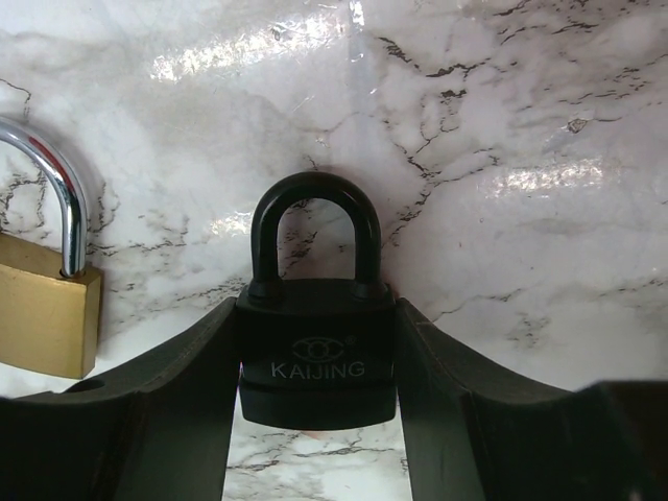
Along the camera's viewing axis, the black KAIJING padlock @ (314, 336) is 13 cm out.
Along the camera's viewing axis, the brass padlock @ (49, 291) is 15 cm out.
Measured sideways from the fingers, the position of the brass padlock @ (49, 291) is 10 cm left.
